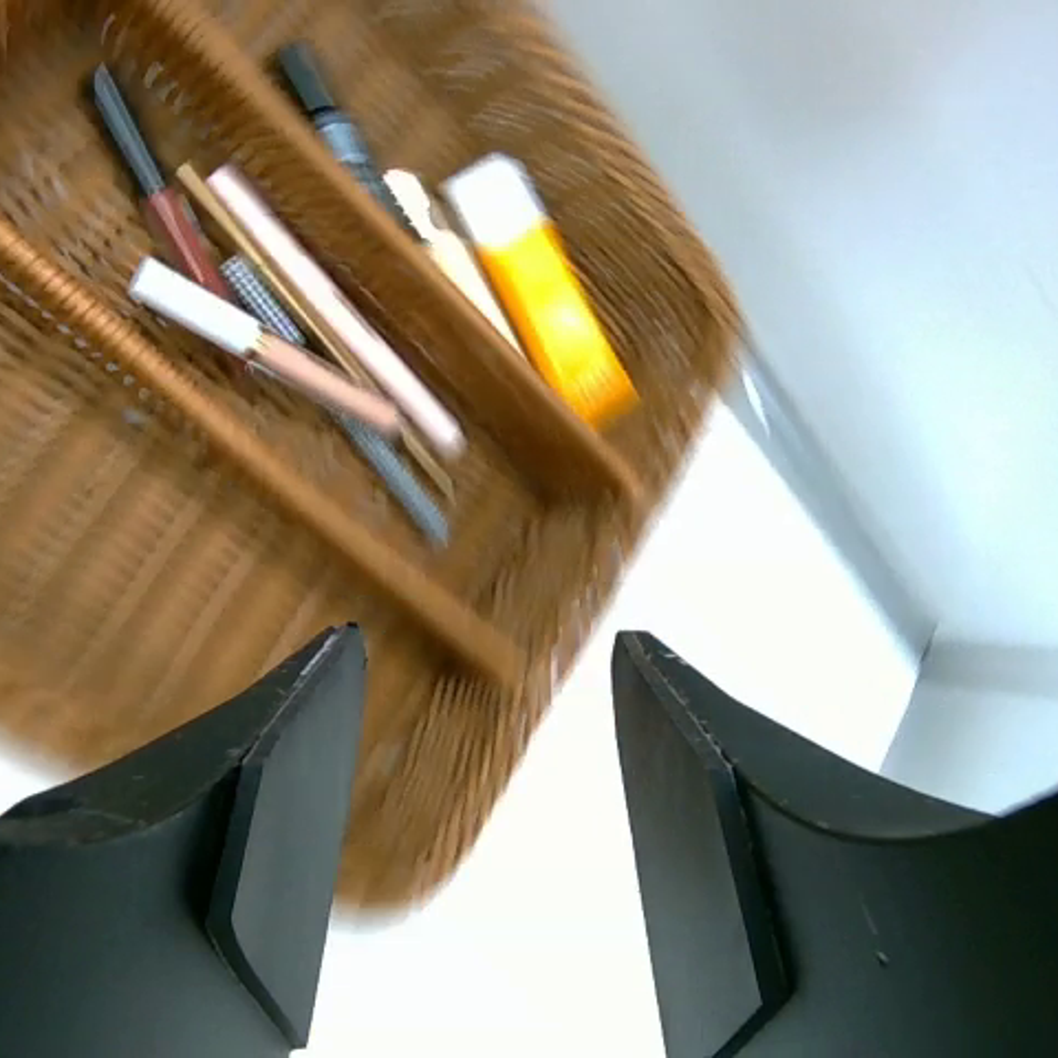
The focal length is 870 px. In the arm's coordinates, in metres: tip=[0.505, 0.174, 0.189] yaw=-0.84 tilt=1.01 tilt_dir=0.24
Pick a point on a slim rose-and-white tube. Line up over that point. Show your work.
Slim rose-and-white tube: at (230, 186)
Spot straight below the gripper: (176, 582)
Error right in the picture: about 0.014 m
Error up in the picture: about 0.134 m
Picture right, in the arm's axes = (cos(yaw), sin(yaw)) = (cos(-0.84), sin(-0.84)) = (0.667, -0.745)
Picture up, in the arm's axes = (-sin(yaw), cos(yaw)) = (0.745, 0.667)
Move = error right * picture right + error up * picture up = 0.014 * (0.667, -0.745) + 0.134 * (0.745, 0.667) = (0.109, 0.079) m
Goal = tip + move = (0.505, 0.174) + (0.109, 0.079) = (0.614, 0.253) m
Distance to move = sqrt(0.109^2 + 0.079^2) = 0.135 m
Lined up before the move (within 0.02 m)? 0.135 >= 0.02, so no
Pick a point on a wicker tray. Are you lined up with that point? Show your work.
Wicker tray: at (73, 534)
Spot straight below the gripper: (176, 582)
Error right in the picture: about -0.033 m
Error up in the picture: about 0.017 m
Picture right, in the arm's axes = (cos(yaw), sin(yaw)) = (cos(-0.84), sin(-0.84)) = (0.667, -0.745)
Picture up, in the arm's axes = (-sin(yaw), cos(yaw)) = (0.745, 0.667)
Move = error right * picture right + error up * picture up = -0.033 * (0.667, -0.745) + 0.017 * (0.745, 0.667) = (-0.009, 0.036) m
Goal = tip + move = (0.505, 0.174) + (-0.009, 0.036) = (0.496, 0.210) m
Distance to move = sqrt((-0.009)^2 + 0.036^2) = 0.037 m
Lined up (within 0.02 m)? 0.037 >= 0.02, so no
